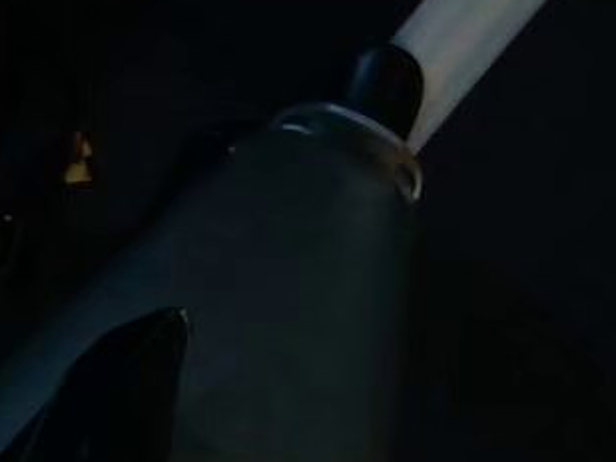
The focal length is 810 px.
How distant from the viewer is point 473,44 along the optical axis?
1.799ft

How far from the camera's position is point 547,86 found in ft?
1.829

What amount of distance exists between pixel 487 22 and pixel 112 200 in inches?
12.12

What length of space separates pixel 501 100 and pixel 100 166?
11.94 inches

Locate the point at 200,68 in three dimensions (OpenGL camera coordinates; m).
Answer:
(-0.079, 0.120, -0.604)

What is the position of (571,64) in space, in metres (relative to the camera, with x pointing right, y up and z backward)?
(0.183, 0.116, -0.551)

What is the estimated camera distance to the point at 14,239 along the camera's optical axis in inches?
25.39

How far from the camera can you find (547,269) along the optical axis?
1.945 feet

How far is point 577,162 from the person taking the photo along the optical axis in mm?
569

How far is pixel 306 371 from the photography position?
0.130 m

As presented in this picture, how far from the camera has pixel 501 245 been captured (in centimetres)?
59.6

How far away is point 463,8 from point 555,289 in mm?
217

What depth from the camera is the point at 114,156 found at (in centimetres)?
62.2

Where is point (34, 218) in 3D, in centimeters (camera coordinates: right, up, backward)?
(-21.1, 1.0, -64.1)

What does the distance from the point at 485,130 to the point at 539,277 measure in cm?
11.9

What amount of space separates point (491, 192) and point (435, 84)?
9.1cm

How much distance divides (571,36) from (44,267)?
43.4cm

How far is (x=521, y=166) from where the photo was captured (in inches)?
22.75
